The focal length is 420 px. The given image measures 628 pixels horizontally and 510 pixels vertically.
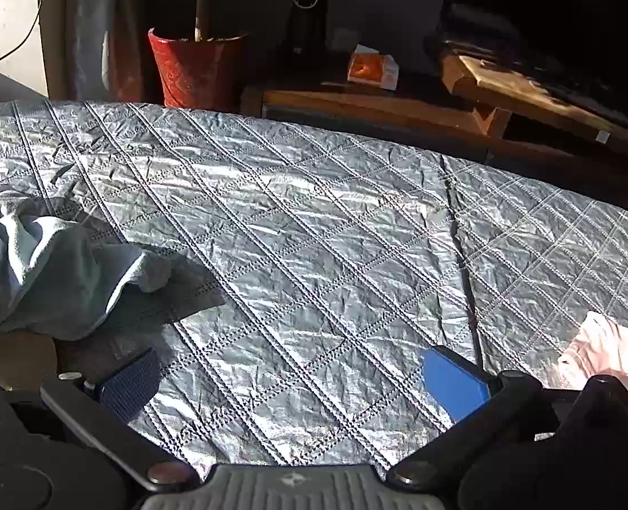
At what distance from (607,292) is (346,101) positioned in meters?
0.704

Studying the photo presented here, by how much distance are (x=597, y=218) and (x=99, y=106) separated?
2.309 ft

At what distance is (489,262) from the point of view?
397 mm

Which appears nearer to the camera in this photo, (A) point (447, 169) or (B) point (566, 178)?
(A) point (447, 169)

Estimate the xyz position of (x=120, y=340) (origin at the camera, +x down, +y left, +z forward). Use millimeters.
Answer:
(61, 135, 270)

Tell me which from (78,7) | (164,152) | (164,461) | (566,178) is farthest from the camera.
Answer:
(566,178)

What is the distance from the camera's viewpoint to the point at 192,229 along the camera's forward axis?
0.361 meters

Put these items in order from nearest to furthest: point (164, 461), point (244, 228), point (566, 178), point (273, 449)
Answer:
point (164, 461), point (273, 449), point (244, 228), point (566, 178)

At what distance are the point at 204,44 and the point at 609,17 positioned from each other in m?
1.066

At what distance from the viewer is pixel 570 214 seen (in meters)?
0.484

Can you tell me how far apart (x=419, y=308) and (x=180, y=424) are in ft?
0.681

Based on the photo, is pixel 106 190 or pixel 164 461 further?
pixel 106 190

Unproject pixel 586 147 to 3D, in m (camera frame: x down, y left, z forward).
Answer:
(-0.299, -0.769, 0.975)

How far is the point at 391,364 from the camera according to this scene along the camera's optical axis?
0.975 ft

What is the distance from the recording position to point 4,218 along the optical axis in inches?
10.45

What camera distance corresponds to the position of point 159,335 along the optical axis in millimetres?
280

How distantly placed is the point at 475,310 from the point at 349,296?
0.115 metres

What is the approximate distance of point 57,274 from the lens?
26.0 centimetres

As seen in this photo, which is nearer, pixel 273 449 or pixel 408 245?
pixel 273 449

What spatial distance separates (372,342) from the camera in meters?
0.309

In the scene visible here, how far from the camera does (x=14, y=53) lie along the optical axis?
785 mm

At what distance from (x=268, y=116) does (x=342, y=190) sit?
0.578 meters

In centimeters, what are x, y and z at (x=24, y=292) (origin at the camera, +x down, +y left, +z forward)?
(2.6, 19.4, 23.4)
